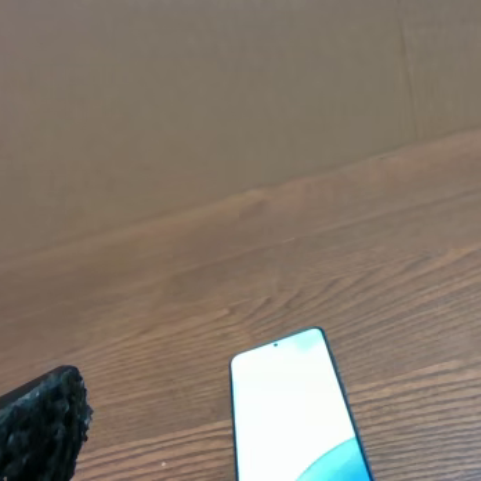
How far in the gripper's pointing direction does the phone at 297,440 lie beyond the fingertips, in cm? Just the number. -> 11.4
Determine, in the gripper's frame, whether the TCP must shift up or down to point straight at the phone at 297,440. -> down
